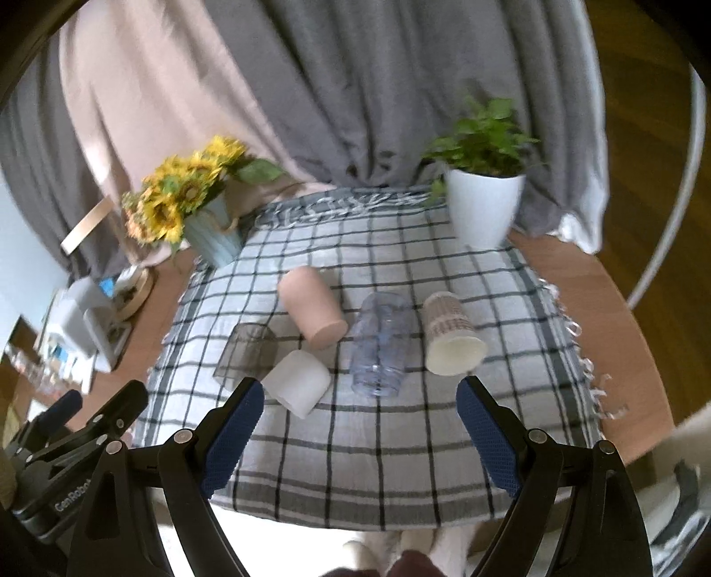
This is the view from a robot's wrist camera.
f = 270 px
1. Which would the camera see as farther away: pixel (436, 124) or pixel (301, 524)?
pixel (436, 124)
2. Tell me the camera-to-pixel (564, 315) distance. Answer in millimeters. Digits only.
332
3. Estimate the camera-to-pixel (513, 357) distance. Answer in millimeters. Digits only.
315
